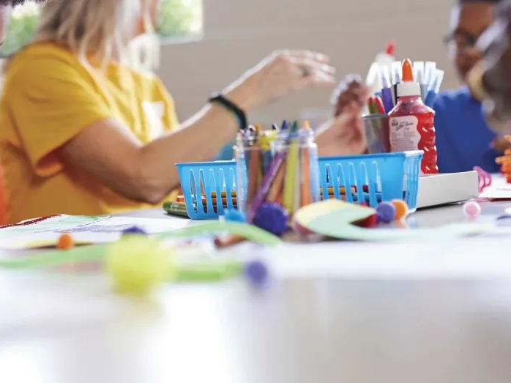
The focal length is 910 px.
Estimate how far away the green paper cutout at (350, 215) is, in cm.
76.0
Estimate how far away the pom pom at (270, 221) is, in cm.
76.1
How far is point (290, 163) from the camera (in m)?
0.81
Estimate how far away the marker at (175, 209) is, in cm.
112.4
